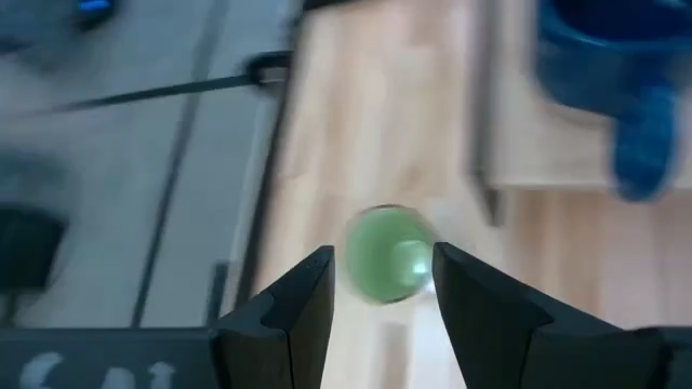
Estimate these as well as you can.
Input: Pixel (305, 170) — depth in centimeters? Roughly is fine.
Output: 50 cm
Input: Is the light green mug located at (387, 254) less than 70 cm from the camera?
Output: yes
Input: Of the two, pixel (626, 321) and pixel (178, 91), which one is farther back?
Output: pixel (178, 91)
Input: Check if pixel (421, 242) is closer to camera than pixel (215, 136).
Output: yes
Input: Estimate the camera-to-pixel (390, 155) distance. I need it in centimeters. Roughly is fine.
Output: 45 cm
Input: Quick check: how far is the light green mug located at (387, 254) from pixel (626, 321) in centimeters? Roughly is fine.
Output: 22 cm
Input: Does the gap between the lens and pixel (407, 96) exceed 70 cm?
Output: no
